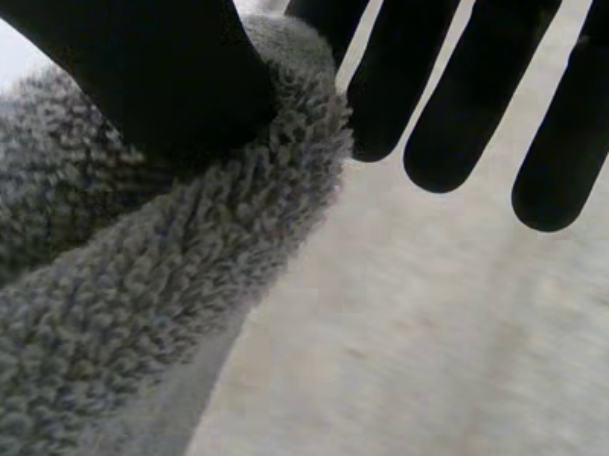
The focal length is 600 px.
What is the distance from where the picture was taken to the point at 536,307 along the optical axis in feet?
1.980

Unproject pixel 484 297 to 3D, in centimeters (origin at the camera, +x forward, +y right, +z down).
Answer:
(63.6, 19.5, 7.5)

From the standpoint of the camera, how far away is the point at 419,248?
0.700 metres

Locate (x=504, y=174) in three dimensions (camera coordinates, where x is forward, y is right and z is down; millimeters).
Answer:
(686, 235, -64)

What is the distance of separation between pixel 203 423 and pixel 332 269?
9.52 inches

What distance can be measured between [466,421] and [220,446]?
0.296 m

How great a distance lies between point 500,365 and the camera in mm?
598

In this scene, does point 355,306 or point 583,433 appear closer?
point 583,433

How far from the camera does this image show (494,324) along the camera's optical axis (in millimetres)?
619

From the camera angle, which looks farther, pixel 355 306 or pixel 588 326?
pixel 355 306

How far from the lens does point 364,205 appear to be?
0.764 meters

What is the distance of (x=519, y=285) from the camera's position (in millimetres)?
622

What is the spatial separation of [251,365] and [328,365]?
0.342 ft

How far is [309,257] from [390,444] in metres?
0.253

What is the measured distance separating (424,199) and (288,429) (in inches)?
12.25

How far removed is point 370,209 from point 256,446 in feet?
1.024

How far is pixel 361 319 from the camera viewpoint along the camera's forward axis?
0.698m

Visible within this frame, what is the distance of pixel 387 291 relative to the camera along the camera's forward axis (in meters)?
0.698

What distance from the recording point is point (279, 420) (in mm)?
697

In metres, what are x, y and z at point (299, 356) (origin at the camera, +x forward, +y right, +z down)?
(0.719, -0.005, 0.152)
